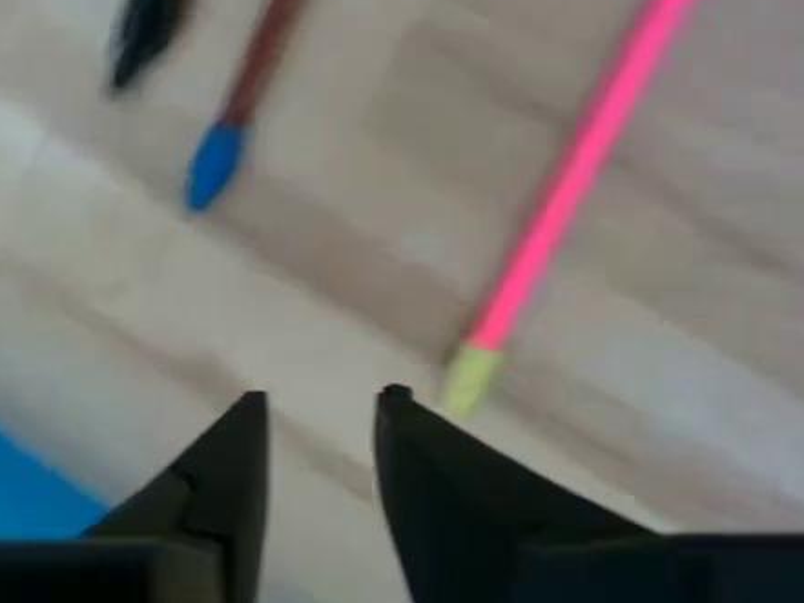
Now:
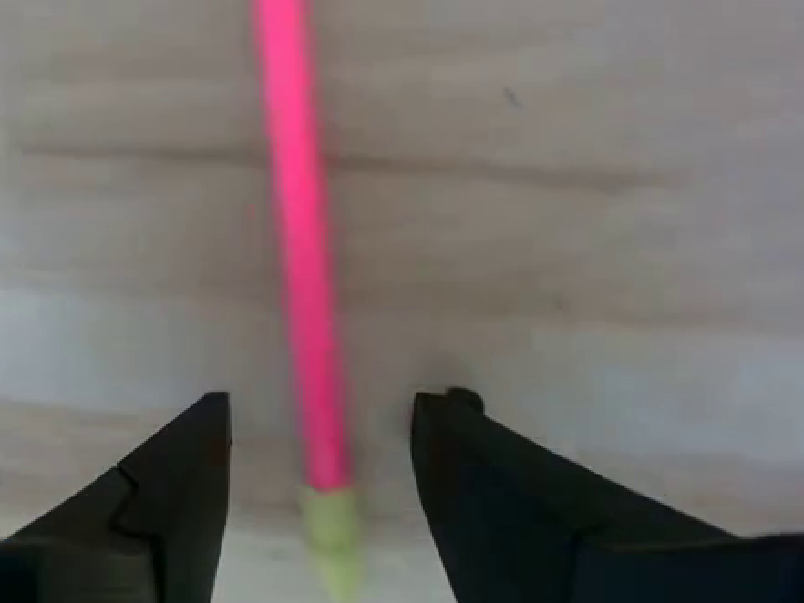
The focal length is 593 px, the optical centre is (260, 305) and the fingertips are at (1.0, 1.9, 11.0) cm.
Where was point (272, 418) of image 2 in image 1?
[464, 286]
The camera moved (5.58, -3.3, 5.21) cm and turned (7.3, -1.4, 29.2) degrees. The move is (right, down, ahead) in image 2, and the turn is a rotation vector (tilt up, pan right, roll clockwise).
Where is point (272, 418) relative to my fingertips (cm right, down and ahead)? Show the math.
In image 1: (464, 286)
Lens distortion: small
Without the rotation = (464, 286) rotated by (-7.3, 1.4, -29.2) degrees = (462, 257)
Parallax in x = 462 - 272 = 190 px
Pixels from centre = 462 - 260 = 202 px
Depth = (focal length * move right - pixels from centre * move ahead) / parallax = (593 * 5.58 - 202 * 5.21) / 190 = (3308.94 - 1052.42) / 190 = 2256.52 / 190 = 11.9 cm
Right of the camera = (x - centre x) * depth / focal length = (272 - 260) * 11.9 / 593 = 0.2 cm
Down from the camera = (y - centre y) * depth / focal length = (418 - 305) * 11.9 / 593 = 2.3 cm
Offset = (right, down, depth) - fingertips = (0.2, 2.3, 11.9) - (1.0, 1.9, 11.0) = (-0.8, 0.4, 0.9) cm
Between the fingers? maybe
